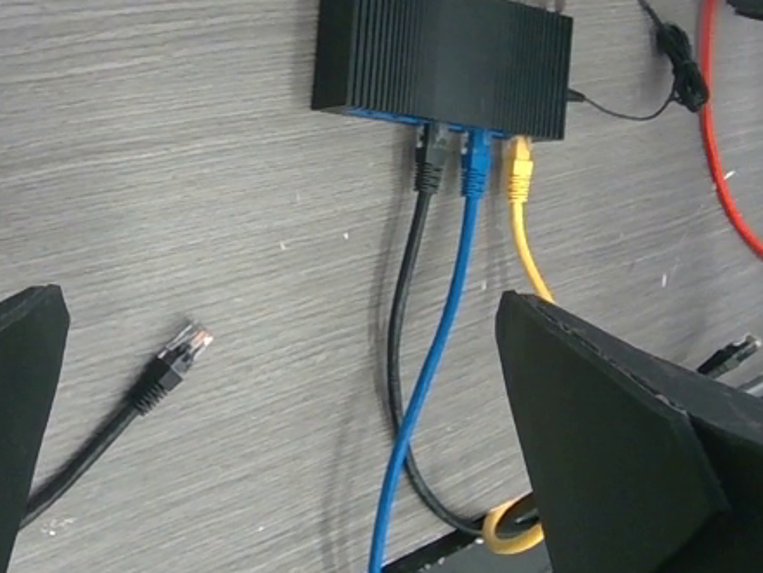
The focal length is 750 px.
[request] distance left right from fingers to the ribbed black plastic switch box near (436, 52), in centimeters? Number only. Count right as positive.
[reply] +7.1
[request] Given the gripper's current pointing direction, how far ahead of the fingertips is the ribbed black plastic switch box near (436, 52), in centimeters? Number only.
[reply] 19.6
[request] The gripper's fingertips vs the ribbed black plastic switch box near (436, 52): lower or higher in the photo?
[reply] lower
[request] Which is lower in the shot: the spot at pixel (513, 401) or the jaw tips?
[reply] the spot at pixel (513, 401)
